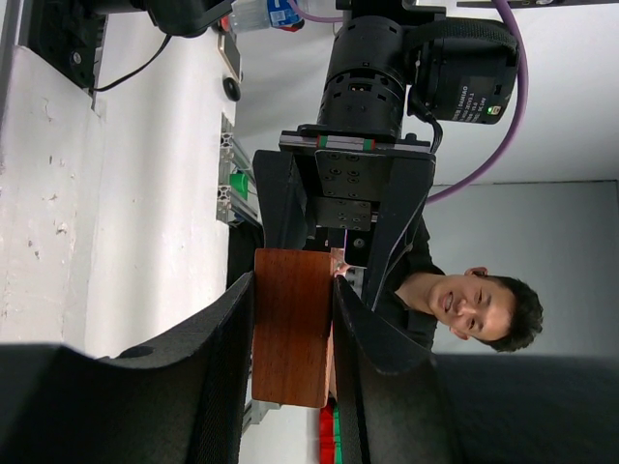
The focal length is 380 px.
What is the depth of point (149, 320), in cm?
54.5
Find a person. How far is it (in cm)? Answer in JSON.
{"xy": [474, 307], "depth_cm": 112.6}
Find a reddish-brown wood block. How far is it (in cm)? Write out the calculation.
Location: (291, 330)
Edges: (291, 404), (296, 250)
Size in pixels = √((296 - 291)² + (404 - 250)²) = 154 px
True size ≈ 5.6 cm
Distance = focal length · true size / size in pixels = 380 · 5.6 / 154 = 13.8 cm
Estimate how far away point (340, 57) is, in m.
0.244
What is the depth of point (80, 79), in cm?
37.3
